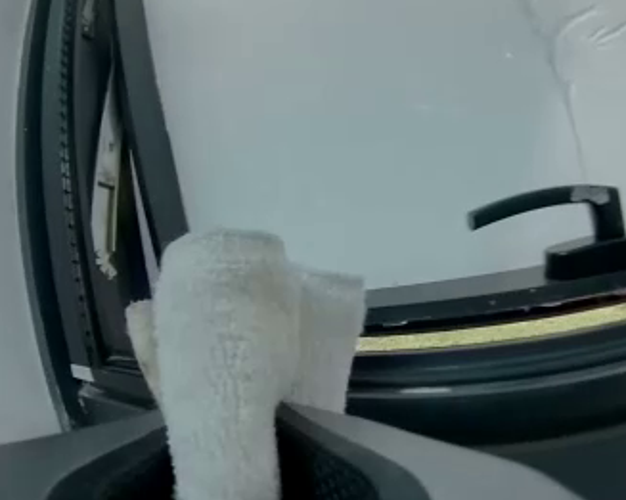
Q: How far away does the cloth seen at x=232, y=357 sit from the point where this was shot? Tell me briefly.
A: 0.079 meters, roughly.
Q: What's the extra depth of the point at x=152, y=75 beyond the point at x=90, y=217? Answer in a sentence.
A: It's 0.071 meters deeper.
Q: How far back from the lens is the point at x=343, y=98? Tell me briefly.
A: Roughly 0.217 meters.
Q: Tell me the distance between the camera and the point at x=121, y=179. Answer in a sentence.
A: Its depth is about 0.233 meters.
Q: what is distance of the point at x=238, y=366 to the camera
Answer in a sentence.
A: That's 0.078 meters.
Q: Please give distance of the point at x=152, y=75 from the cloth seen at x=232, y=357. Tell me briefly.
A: approx 0.335 meters
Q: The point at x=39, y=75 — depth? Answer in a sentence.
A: That's 0.188 meters.
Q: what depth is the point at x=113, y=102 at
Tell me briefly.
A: Somewhere near 0.234 meters.
